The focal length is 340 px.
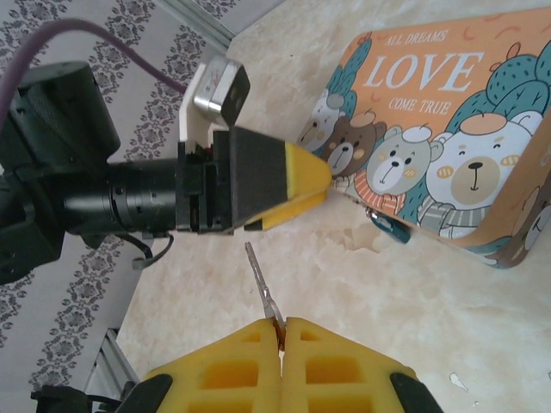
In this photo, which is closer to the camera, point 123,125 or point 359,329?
point 359,329

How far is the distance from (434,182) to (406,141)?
0.04 meters

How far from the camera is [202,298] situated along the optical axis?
0.47m

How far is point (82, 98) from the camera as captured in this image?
8.20 inches

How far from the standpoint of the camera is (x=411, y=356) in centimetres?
23.1

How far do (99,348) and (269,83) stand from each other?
0.64m

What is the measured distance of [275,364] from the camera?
6.8cm

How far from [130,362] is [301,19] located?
0.64 metres

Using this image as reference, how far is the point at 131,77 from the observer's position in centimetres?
72.8

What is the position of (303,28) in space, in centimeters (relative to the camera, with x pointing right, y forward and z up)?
(4.4, 52.8, 28.5)

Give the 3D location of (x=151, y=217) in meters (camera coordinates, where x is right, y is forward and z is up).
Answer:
(-0.088, 0.238, -0.005)

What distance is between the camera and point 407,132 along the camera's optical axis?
0.21 meters

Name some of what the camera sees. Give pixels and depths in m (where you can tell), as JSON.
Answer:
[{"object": "padlock", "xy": [392, 229], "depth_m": 0.264}, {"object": "tin box", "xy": [448, 120], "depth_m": 0.191}, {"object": "thin silver key", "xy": [261, 280]}]

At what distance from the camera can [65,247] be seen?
668 millimetres

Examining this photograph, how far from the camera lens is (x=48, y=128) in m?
0.20

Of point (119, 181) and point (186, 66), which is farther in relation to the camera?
point (186, 66)

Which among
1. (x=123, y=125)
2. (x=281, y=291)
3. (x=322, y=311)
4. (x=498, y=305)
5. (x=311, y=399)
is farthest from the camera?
(x=123, y=125)

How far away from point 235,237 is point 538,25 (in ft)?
1.22
